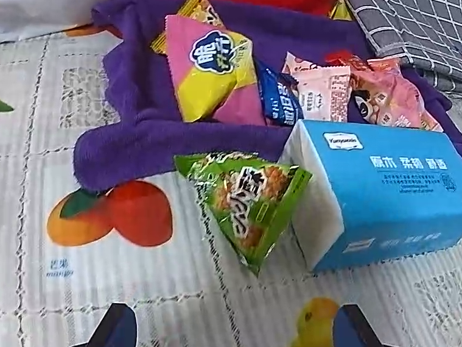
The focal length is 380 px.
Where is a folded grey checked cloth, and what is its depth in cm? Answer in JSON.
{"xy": [424, 22], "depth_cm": 45.5}
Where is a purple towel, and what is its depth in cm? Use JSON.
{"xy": [131, 131], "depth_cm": 23.1}
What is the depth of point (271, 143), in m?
0.27
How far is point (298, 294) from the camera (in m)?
0.24
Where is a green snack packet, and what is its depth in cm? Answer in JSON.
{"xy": [246, 205], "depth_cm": 22.2}
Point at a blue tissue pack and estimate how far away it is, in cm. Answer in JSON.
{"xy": [394, 192], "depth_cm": 22.7}
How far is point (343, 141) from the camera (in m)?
0.24
